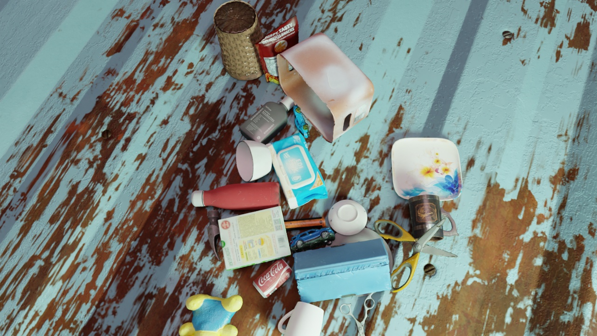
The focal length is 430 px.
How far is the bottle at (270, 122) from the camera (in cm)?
125.2
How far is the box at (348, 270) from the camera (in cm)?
107.1
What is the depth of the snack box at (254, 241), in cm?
109.9
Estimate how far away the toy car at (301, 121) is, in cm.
124.5
